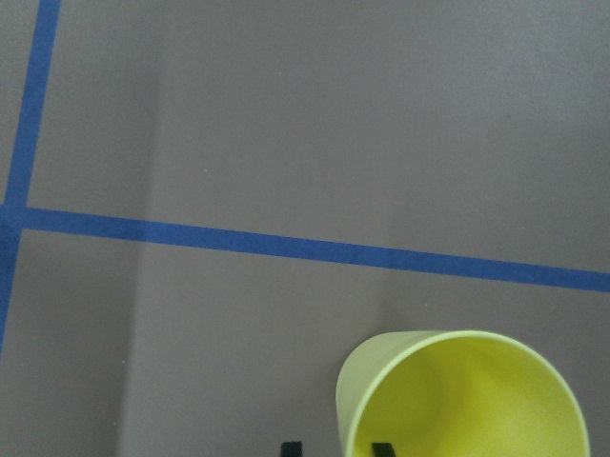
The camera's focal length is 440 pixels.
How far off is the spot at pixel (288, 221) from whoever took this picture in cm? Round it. 22 cm
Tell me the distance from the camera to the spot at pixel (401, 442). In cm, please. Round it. 21 cm
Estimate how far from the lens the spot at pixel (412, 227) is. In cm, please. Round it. 22 cm
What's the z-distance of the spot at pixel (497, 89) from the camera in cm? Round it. 23 cm
